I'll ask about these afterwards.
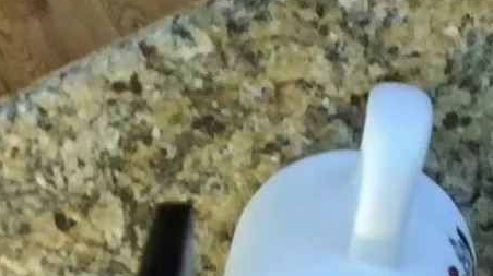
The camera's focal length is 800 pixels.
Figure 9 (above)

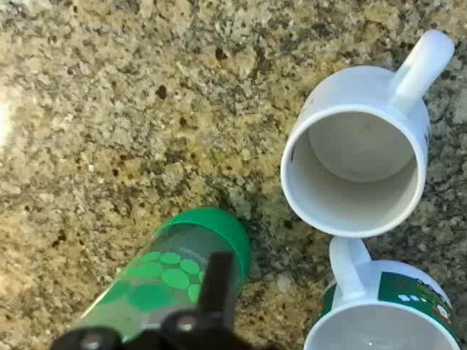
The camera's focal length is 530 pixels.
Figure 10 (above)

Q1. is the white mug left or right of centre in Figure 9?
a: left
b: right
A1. b: right

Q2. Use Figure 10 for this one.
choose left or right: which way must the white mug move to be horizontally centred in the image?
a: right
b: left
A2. b: left

